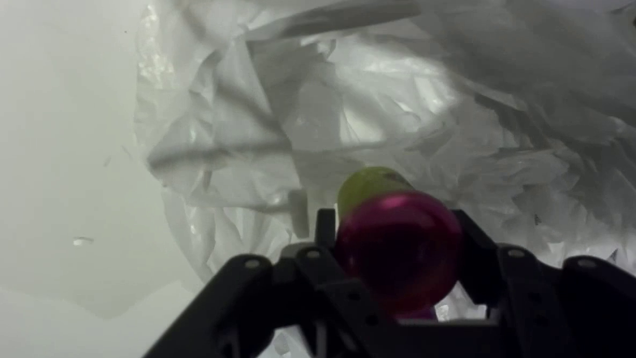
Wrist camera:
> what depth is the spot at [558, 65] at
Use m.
About 0.212 meters
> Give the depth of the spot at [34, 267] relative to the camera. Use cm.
About 31.2 centimeters
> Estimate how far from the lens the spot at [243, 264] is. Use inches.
About 4.6 inches
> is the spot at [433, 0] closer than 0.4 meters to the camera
Yes
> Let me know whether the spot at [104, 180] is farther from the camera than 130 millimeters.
Yes
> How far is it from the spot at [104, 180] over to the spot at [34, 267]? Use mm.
About 111 millimeters
